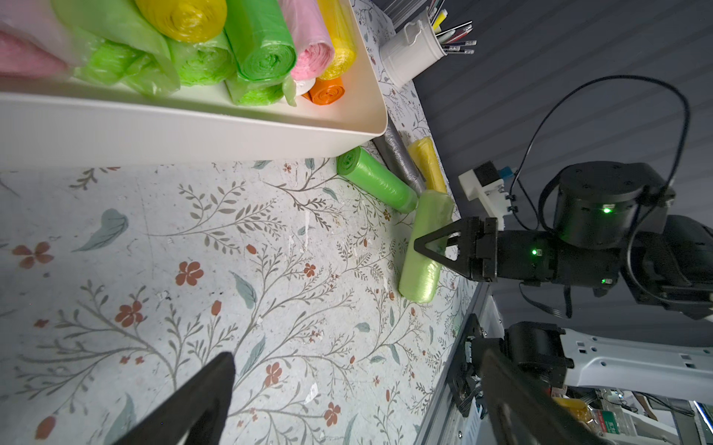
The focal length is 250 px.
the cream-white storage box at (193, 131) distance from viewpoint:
13.8 centimeters
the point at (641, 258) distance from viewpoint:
22.7 centimeters
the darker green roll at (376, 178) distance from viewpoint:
32.9 centimeters
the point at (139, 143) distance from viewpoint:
13.0 centimeters
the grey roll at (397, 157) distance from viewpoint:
40.7 centimeters
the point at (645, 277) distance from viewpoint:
22.6 centimeters
